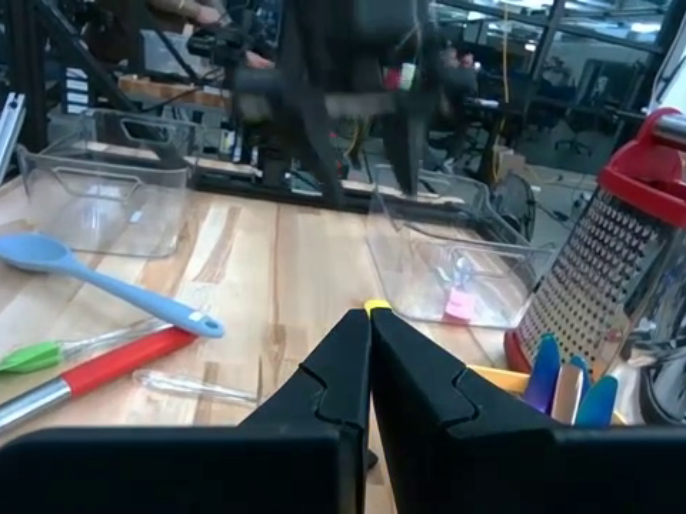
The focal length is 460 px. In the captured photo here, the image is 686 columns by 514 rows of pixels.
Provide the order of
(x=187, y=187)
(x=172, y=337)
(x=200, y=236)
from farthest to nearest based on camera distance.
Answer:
(x=200, y=236), (x=187, y=187), (x=172, y=337)

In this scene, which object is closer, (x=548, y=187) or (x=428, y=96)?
(x=428, y=96)

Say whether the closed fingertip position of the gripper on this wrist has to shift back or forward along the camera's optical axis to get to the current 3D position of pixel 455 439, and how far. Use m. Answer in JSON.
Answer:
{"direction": "back", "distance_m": 0.053}

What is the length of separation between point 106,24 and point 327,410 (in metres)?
2.214

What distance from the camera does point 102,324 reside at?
1.321 ft

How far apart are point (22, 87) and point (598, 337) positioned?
77.2 centimetres

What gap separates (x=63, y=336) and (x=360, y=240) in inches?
16.29

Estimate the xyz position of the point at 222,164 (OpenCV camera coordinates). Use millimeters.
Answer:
(-203, -154, 775)

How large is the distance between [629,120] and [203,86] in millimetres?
3590

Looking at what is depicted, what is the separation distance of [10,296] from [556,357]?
0.459 meters

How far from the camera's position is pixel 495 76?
3809mm

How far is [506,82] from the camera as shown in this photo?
3.819m

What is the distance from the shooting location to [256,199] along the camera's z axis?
759mm

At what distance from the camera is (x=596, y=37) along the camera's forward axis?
3.681 metres

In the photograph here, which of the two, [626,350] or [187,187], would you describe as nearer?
[626,350]

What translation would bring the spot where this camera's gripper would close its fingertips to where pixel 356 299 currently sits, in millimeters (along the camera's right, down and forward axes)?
(7, 29, 421)

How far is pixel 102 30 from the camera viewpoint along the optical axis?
1.833 m

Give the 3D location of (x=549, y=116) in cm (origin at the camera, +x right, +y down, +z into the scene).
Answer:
(172.3, -117.6, 390.3)

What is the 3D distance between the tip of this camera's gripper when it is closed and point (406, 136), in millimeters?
259

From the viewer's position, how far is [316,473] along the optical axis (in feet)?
0.113

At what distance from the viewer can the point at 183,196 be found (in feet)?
1.663

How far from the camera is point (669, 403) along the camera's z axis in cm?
36.0

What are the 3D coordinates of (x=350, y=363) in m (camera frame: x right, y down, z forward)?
(0.001, 0.017, 0.076)

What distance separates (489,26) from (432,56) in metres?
3.918

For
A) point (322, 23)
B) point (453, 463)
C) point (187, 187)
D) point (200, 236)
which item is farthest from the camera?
point (200, 236)

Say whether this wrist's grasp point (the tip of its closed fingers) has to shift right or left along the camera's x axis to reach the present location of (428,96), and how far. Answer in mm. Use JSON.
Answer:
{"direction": "right", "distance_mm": 52}
